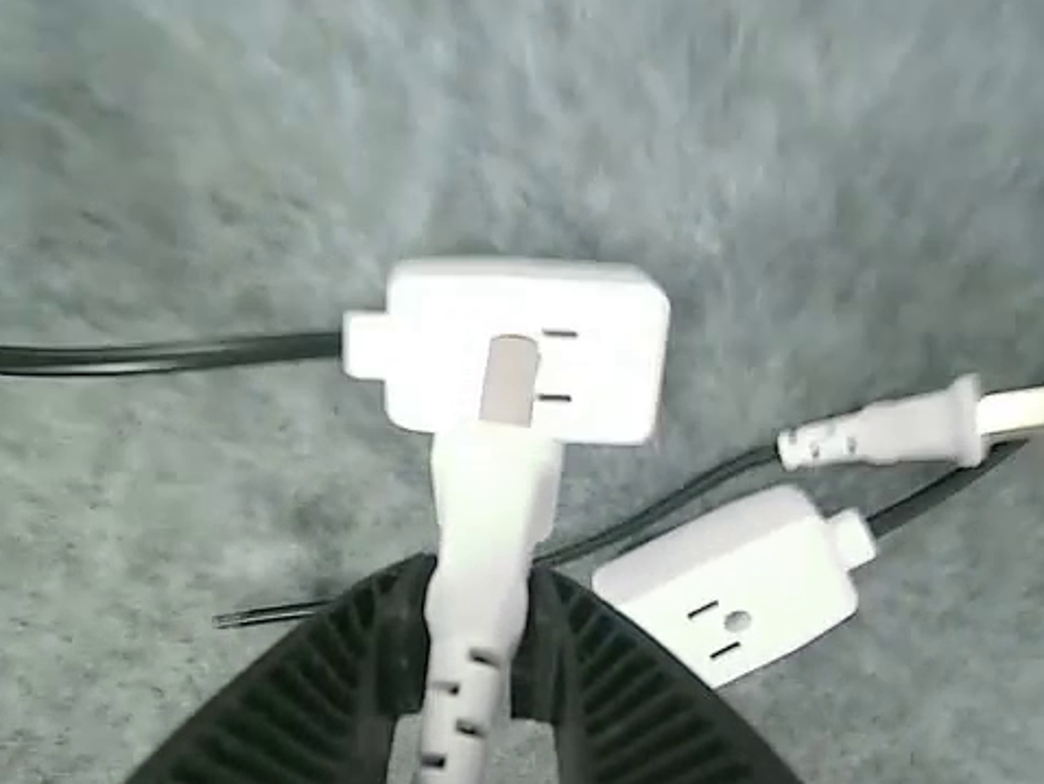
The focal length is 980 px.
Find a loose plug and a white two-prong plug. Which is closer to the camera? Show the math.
Loose plug: pixel (909, 431), depth ≈ 19.4 cm
White two-prong plug: pixel (477, 547), depth ≈ 11.9 cm
Depths: 11.9 < 19.4
Closer to the camera: white two-prong plug
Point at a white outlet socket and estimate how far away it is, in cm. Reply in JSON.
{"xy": [582, 350], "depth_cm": 17.9}
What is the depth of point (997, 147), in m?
0.185
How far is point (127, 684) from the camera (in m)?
0.231
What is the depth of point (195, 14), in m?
0.171
